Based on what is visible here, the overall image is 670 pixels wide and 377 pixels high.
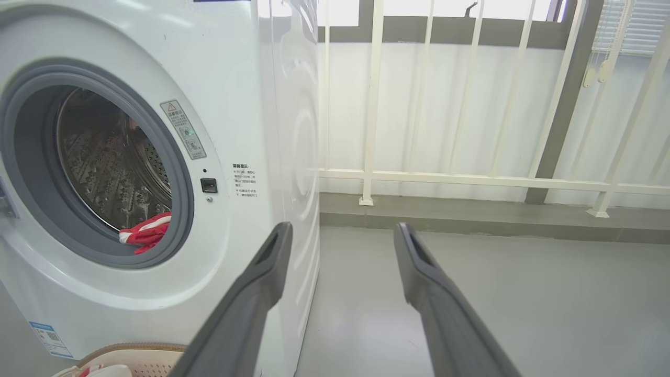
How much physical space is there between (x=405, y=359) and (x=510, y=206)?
110.7 cm

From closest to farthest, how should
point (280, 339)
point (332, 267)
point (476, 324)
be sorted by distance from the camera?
point (476, 324) < point (280, 339) < point (332, 267)

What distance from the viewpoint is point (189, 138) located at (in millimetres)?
351

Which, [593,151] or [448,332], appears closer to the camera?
[448,332]

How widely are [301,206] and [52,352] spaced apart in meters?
0.690

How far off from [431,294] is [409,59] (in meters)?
1.345

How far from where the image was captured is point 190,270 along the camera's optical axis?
0.441 metres

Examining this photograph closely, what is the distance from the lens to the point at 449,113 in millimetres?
1234

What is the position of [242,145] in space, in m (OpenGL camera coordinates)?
(-0.115, 0.082, -0.328)

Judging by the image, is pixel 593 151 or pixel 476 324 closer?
pixel 476 324

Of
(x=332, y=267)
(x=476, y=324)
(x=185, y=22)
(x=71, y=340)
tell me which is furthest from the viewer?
(x=332, y=267)

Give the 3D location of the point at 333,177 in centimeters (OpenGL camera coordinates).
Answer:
(0.3, 15.8, -129.6)

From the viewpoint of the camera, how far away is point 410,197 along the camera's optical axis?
1417mm

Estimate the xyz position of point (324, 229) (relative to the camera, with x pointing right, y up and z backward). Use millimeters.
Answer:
(-37, -98, -1225)

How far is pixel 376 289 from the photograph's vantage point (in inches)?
33.49

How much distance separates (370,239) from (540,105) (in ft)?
3.401

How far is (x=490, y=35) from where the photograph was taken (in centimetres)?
108.1

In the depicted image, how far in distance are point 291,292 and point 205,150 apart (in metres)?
0.294

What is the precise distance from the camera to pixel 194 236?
415mm

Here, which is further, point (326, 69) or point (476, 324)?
point (326, 69)

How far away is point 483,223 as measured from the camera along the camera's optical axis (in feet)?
3.843

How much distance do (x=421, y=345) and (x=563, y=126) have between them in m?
1.271

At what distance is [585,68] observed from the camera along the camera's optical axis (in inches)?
42.40
